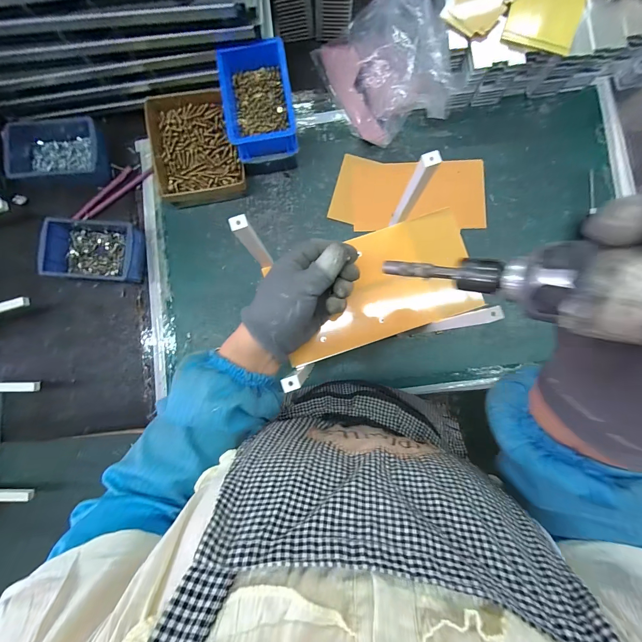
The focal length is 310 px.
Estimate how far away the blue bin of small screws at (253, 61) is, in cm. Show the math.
Endpoints: (249, 44), (266, 162)
True size ≈ 18.1 cm
Size in the image = √((266 - 249)² + (162 - 44)²) = 119 px
Distance from the camera = focal length × true size / size in the image = 310 × 18.1 / 119 = 47.2 cm
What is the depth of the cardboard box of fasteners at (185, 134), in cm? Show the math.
Endpoints: (185, 92), (206, 204)
True size ≈ 19.4 cm
Size in the image = √((206 - 185)² + (204 - 92)²) = 114 px
Distance from the camera = focal length × true size / size in the image = 310 × 19.4 / 114 = 52.8 cm
